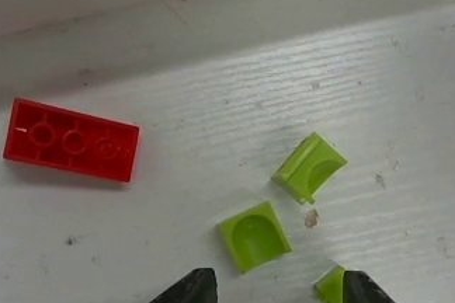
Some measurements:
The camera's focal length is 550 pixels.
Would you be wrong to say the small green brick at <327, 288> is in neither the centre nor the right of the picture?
yes
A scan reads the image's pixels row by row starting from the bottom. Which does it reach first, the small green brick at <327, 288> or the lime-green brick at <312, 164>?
the small green brick
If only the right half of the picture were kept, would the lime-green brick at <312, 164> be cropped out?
no
